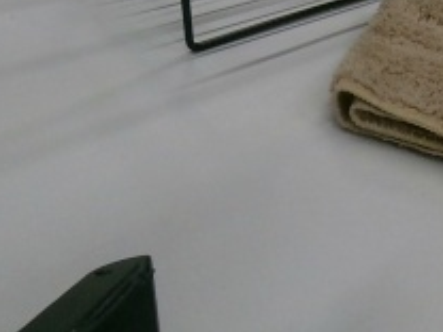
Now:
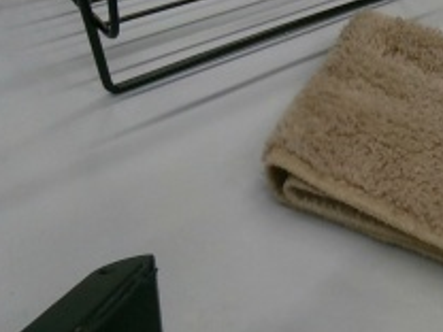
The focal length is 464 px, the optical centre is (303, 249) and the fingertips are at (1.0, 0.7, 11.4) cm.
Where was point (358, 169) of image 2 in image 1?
[411, 95]
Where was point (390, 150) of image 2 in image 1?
[435, 83]
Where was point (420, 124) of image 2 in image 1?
out of view
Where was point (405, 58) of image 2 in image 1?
[437, 23]
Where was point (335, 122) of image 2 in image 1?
[387, 63]
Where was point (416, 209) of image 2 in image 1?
out of view
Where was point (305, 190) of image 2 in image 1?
[368, 111]
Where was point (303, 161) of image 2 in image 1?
[366, 88]
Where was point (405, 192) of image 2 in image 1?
out of view
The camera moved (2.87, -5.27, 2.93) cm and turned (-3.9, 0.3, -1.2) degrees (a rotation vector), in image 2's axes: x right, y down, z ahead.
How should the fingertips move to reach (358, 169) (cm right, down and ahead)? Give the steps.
Same point in image 1: (411, 95)
Lens distortion: small
With the camera's turn undone = (411, 95) rotated by (3.9, -0.3, 1.2) degrees = (415, 62)
Disparity in y = 62 − 169 = -107 px
Pixels from centre = 62 − 249 = -187 px
Depth = (focal length × move down − pixels from centre × move ahead) ÷ disparity = (464 × (-5.27) − (-187) × 2.93) ÷ (-107) = (-2445.28 − (-547.91)) ÷ (-107) = -1897.37 ÷ (-107) = 17.7 cm
Right of the camera = (x − centre x) × depth ÷ focal length = (358 − 303) × 17.7 ÷ 464 = 2.1 cm
Down from the camera = (y − centre y) × depth ÷ focal length = (169 − 249) × 17.7 ÷ 464 = -3.1 cm
From the fingertips = (right, down, depth) − fingertips = (2.1, -3.1, 17.7) − (1.0, 0.7, 11.4) = (1.1, -3.8, 6.3) cm
Between the fingers? no
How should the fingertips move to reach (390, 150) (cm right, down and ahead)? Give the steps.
Same point in image 1: (435, 83)
Lens distortion: small
With the camera's turn undone = (435, 83) rotated by (3.9, -0.3, 1.2) degrees = (440, 50)
Disparity in y = 50 − 150 = -100 px
Pixels from centre = 50 − 249 = -199 px
Depth = (focal length × move down − pixels from centre × move ahead) ÷ disparity = (464 × (-5.27) − (-199) × 2.93) ÷ (-100) = (-2445.28 − (-583.07)) ÷ (-100) = -1862.21 ÷ (-100) = 18.6 cm
Right of the camera = (x − centre x) × depth ÷ focal length = (390 − 303) × 18.6 ÷ 464 = 3.5 cm
Down from the camera = (y − centre y) × depth ÷ focal length = (150 − 249) × 18.6 ÷ 464 = -4.0 cm
From the fingertips = (right, down, depth) − fingertips = (3.5, -4.0, 18.6) − (1.0, 0.7, 11.4) = (2.5, -4.7, 7.2) cm
Between the fingers? no
